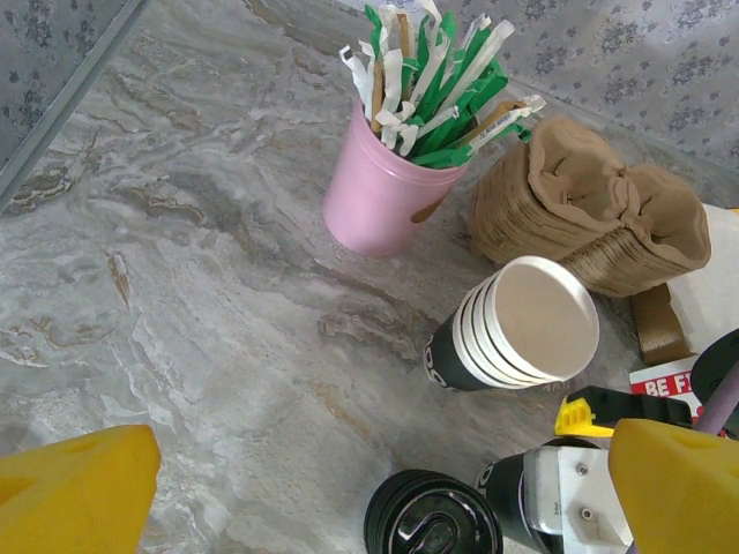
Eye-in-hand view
Q1. To correct an aim that landed on the pink cup when the brown cup carrier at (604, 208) was the target, which way in the image should it move, left or right?
A1. right

Q2. If the camera panned right, would the brown cup carrier's distance from the centre of the view grow?
A2. no

Q3. Which is nearer to bumping into the bottom border of the picture: the black lid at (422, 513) or the brown cup carrier?
A3. the black lid

Q4. If this picture were rotated 90 degrees counterclockwise, which of the brown cup carrier or the black lid would be further left?
A4. the brown cup carrier

